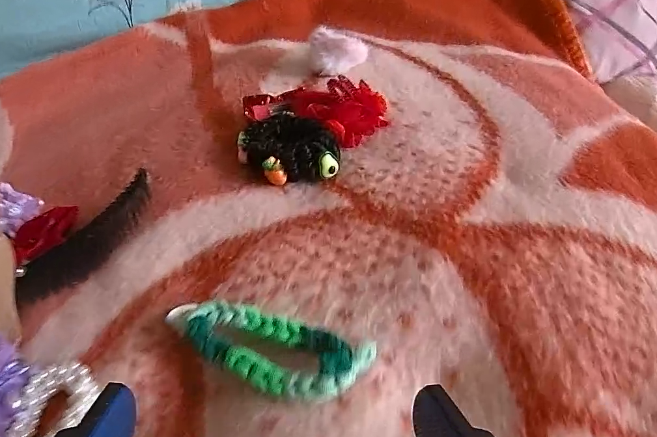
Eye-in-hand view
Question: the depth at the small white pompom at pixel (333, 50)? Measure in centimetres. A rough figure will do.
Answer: Around 29 cm

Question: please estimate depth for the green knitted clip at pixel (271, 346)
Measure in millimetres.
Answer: Around 174 mm

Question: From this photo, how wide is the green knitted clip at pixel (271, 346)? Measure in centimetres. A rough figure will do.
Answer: Around 4 cm

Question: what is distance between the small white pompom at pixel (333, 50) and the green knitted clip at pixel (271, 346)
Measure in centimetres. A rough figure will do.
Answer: Around 26 cm

